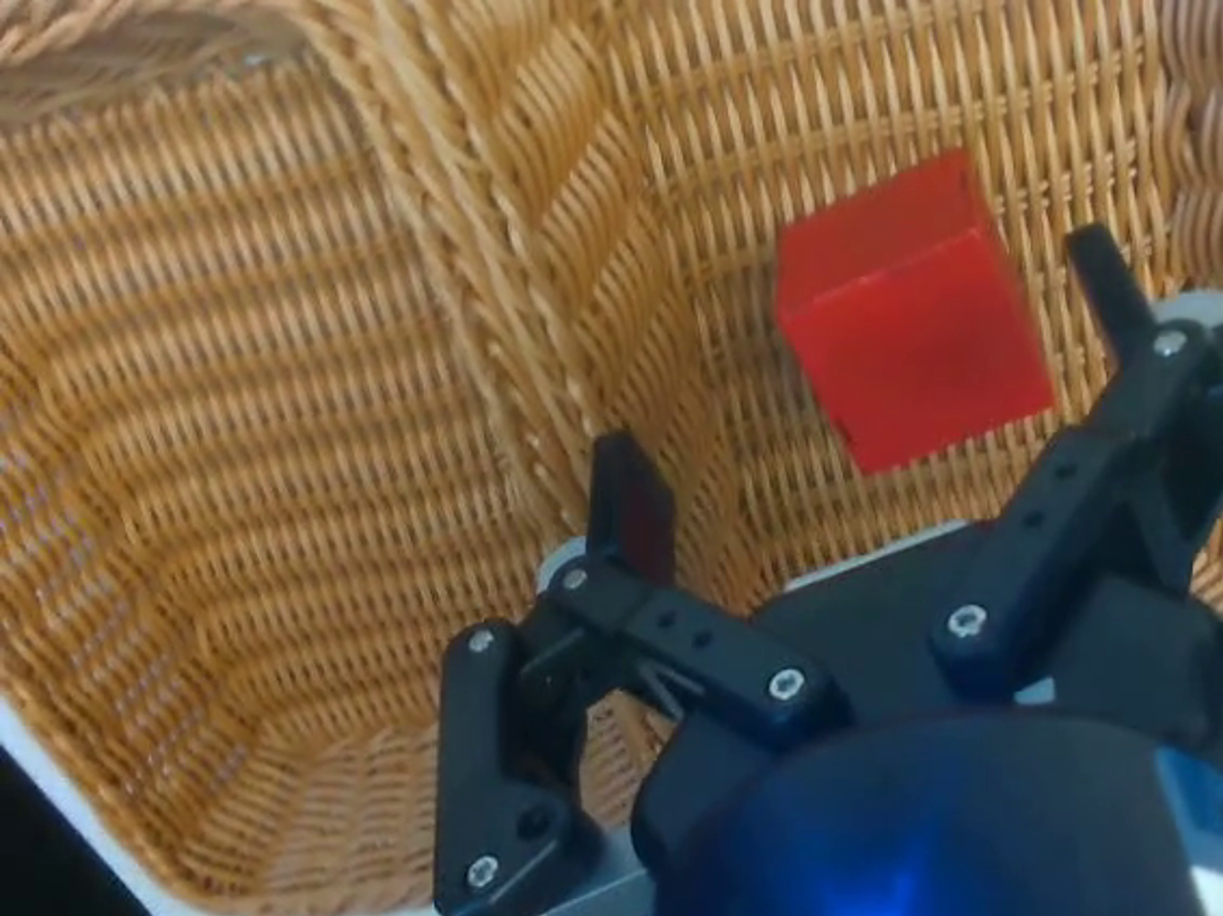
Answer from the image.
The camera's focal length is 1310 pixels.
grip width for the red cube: 2 in.
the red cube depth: 12 in.
